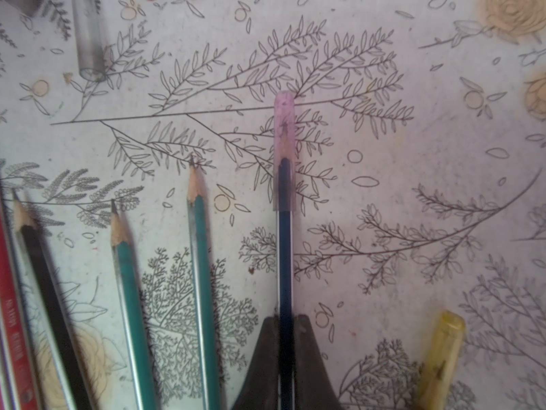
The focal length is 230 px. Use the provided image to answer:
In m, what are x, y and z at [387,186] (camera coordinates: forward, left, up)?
(0.097, -0.050, 0.007)

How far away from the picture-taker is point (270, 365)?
7.0 centimetres

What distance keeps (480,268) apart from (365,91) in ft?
0.279

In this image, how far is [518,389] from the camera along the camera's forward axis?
0.087 meters

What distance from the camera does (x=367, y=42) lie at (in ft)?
0.333

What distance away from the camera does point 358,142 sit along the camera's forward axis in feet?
0.326

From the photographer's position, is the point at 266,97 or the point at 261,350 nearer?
the point at 261,350

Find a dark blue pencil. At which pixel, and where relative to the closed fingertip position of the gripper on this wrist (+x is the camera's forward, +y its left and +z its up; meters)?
(284,255), offset (0.003, 0.001, 0.029)

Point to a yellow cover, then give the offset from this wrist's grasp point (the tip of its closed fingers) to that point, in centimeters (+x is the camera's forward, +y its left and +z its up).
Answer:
[439, 359], offset (-0.5, -6.2, -0.9)

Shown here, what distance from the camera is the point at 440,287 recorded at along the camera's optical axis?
9.3 centimetres

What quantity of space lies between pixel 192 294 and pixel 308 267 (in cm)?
5.3

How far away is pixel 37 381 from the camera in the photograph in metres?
0.113

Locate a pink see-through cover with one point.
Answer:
[284,142]

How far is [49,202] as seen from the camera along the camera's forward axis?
0.116 meters

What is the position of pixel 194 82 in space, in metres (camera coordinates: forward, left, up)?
(0.110, 0.037, 0.054)

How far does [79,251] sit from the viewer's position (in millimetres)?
113

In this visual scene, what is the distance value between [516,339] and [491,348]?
0.011 m

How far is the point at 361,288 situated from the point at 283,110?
0.263 feet

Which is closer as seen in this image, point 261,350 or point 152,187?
point 261,350
